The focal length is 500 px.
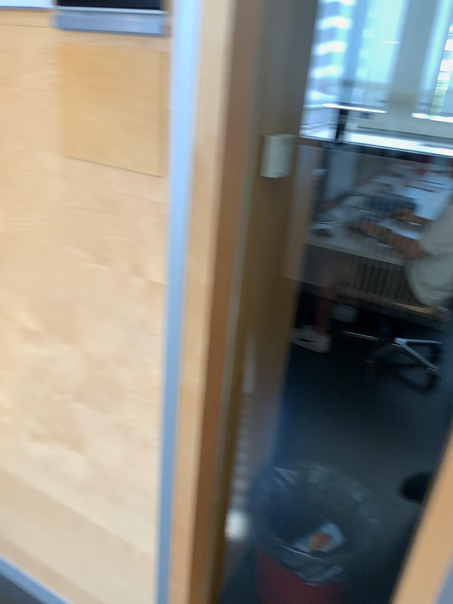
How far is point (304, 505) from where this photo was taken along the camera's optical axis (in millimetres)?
1638

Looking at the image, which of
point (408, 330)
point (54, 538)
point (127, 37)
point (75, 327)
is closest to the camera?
point (127, 37)

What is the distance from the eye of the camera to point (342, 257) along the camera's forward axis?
2.74 m

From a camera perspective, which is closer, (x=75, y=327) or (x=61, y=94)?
(x=61, y=94)

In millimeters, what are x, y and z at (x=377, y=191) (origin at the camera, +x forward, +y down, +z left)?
(3352, -697, -1015)

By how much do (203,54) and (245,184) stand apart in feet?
1.20

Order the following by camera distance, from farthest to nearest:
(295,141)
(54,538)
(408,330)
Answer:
(408,330) → (54,538) → (295,141)

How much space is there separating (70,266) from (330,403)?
1915mm

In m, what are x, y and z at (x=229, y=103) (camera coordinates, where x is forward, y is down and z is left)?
(0.77, -0.29, -0.01)

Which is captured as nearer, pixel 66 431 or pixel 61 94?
pixel 61 94

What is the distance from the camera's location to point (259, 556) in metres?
1.67

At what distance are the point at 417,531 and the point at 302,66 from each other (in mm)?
960

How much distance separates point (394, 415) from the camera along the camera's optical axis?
2.54 m

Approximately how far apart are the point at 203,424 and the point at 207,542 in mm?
344

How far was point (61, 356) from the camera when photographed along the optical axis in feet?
3.59

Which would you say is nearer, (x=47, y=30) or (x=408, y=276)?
(x=47, y=30)

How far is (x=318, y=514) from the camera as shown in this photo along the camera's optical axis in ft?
5.31

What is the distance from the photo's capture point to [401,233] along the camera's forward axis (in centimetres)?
282

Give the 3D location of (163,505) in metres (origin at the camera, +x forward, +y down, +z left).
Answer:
(1.08, 0.45, 0.14)

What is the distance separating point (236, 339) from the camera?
4.11 feet

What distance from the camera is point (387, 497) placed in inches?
77.8

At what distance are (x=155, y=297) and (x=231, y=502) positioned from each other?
952 mm

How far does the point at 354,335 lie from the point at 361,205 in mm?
837
